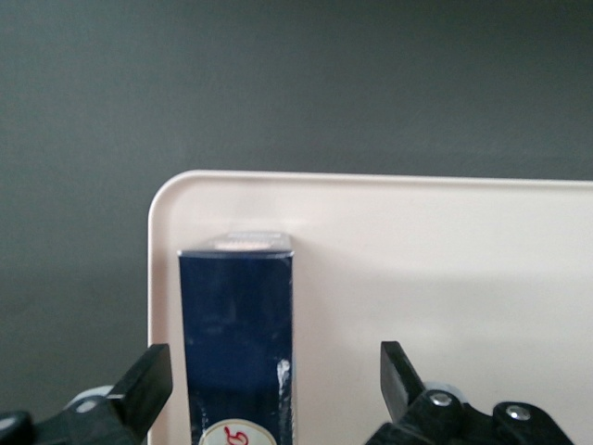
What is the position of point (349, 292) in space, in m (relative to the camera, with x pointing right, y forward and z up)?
(0.036, 0.257, -0.046)

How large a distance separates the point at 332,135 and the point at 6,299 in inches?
9.98

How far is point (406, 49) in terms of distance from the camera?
250 millimetres

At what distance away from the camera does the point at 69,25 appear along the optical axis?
0.242 m

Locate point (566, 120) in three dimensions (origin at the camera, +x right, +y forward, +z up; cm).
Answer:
(19.1, 25.5, 7.6)

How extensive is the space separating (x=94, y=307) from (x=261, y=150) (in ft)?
0.529

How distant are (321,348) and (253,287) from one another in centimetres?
10.9

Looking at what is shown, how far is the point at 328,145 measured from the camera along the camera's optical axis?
0.249m

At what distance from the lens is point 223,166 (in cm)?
24.9

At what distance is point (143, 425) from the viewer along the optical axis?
12.3 cm

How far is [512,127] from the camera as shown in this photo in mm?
254

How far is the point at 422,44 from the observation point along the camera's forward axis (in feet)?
0.823

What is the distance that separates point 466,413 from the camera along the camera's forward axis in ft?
0.331

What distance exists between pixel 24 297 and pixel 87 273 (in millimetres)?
46

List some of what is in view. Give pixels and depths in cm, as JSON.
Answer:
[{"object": "cookie box", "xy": [238, 338], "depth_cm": 17.0}]
